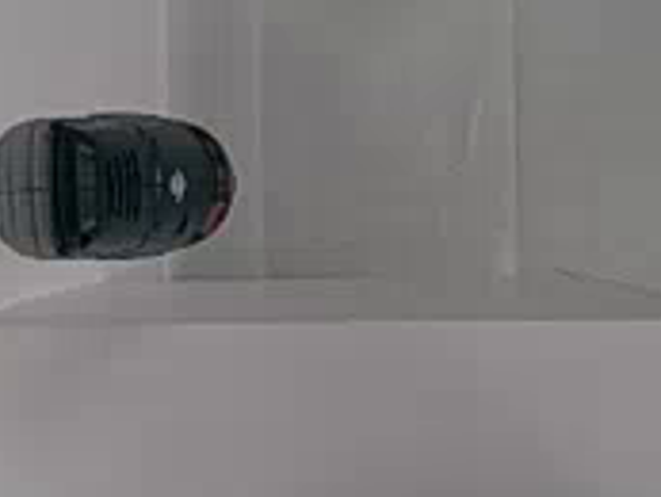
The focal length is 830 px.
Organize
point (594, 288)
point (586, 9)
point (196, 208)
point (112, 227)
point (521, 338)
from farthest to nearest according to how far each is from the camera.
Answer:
1. point (586, 9)
2. point (594, 288)
3. point (521, 338)
4. point (196, 208)
5. point (112, 227)

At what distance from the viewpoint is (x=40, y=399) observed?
0.403m

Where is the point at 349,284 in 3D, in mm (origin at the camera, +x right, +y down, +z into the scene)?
(11, 26, 604)

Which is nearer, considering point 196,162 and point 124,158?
point 124,158

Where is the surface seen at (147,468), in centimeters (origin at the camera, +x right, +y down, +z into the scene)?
(-9.3, 11.1, 40.3)

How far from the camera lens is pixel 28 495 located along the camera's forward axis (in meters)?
0.404

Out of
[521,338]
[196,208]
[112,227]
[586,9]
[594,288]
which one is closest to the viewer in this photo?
[112,227]

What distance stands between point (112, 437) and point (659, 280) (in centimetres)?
72.4

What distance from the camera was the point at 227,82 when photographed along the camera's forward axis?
3.177 feet

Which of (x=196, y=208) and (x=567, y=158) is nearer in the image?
(x=196, y=208)

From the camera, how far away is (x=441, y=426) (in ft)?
1.312

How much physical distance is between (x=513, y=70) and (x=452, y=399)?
640mm

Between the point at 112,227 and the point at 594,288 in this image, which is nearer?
the point at 112,227

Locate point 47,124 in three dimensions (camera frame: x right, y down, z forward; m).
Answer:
(-0.082, -0.036, 0.229)

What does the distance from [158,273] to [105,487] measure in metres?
0.523

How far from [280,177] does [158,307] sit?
497 mm

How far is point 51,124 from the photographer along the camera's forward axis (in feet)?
0.753

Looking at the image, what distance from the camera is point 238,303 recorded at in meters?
0.493

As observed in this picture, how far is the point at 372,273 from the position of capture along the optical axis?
0.969m

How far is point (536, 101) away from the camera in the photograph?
964mm

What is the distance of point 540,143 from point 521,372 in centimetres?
60.8

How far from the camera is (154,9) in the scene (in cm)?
93.7

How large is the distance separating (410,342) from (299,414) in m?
0.063
